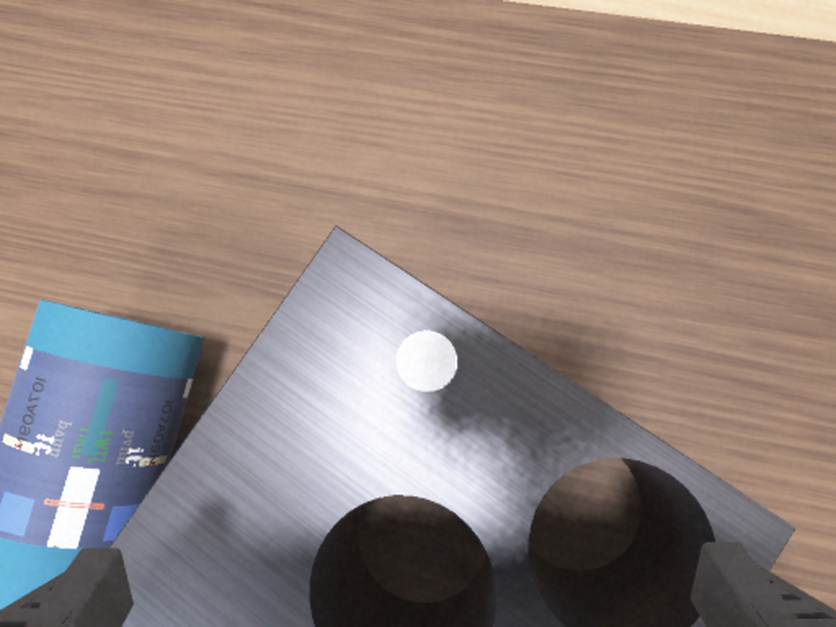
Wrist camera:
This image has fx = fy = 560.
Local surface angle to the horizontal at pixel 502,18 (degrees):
0 degrees
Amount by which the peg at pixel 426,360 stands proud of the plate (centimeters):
0.7 cm
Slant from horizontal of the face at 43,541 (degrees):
24 degrees
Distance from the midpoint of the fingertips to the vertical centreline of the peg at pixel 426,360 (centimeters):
4.2 cm
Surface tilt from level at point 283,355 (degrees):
0 degrees
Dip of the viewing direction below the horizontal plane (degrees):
80 degrees
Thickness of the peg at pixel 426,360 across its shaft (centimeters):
1.5 cm
